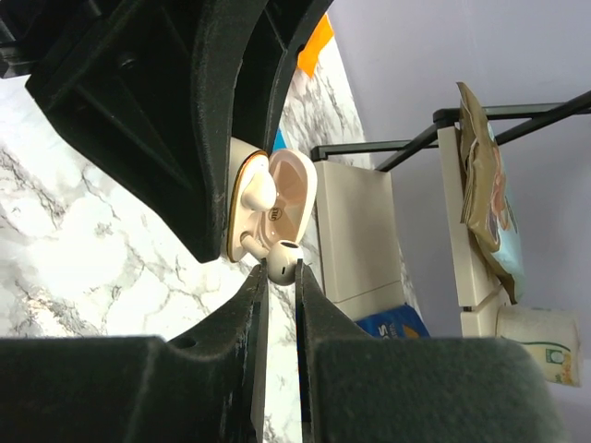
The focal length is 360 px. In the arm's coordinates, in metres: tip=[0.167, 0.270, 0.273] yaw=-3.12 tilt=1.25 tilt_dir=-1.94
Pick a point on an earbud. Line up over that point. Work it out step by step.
Earbud: at (259, 196)
Where the gripper would land: (68, 286)
Offset right in the image ~ -0.019 m (measured in the arm's xy plane; from this camera angle, the point appears right of the landing spot)
Offset up in the image ~ 0.026 m
Image right, in the arm's axes = (cos(yaw), sin(yaw)) = (cos(-3.12), sin(-3.12)) = (-1.000, -0.022)
Image up, in the arm's axes = (-sin(yaw), cos(yaw)) = (0.022, -1.000)
Move = offset right * image right + offset up * image up = -0.019 * (-1.000, -0.022) + 0.026 * (0.022, -1.000) = (0.020, -0.026) m
Target = tip + move = (0.167, 0.270) + (0.020, -0.026) = (0.187, 0.244) m
Distance to move = sqrt(0.020**2 + (-0.026)**2) = 0.033 m
Lined up before moving (within 0.02 m)? 0.033 >= 0.02, so no
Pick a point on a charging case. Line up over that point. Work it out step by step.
Charging case: at (292, 171)
Where the gripper would land: (68, 286)
Offset right in the image ~ -0.005 m (measured in the arm's xy plane; from this camera angle, the point appears right of the landing spot)
Offset up in the image ~ 0.039 m
Image right, in the arm's axes = (cos(yaw), sin(yaw)) = (cos(-3.12), sin(-3.12)) = (-1.000, -0.022)
Image up, in the arm's axes = (-sin(yaw), cos(yaw)) = (0.022, -1.000)
Move = offset right * image right + offset up * image up = -0.005 * (-1.000, -0.022) + 0.039 * (0.022, -1.000) = (0.006, -0.039) m
Target = tip + move = (0.167, 0.270) + (0.006, -0.039) = (0.173, 0.231) m
Distance to move = sqrt(0.006**2 + (-0.039)**2) = 0.039 m
Lined up before moving (within 0.02 m)? 0.039 >= 0.02, so no
